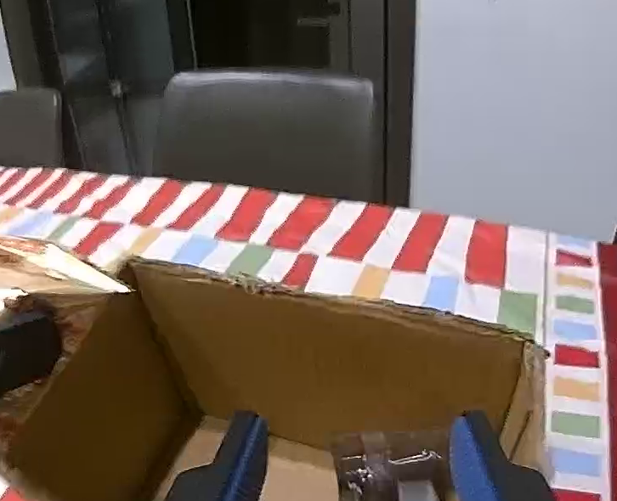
Question: Based on this photo, what's the distance between pixel (152, 70) and pixel (570, 351)? Answer in centimeters. Just the number.
Answer: 167

Question: Quick sanity check: pixel (162, 67) more than 100 cm out from the camera?
Answer: Yep.

Question: Say how much deeper pixel (126, 116) sits than pixel (570, 351). Answer in centimeters. Just the number.
Answer: 144

Question: Please report the distance between the lens and pixel (152, 70). Answer in centimeters. Just the number.
Answer: 170

Question: So how far is pixel (162, 67) from pixel (36, 424)? Answer in centimeters. Just the number.
Answer: 165

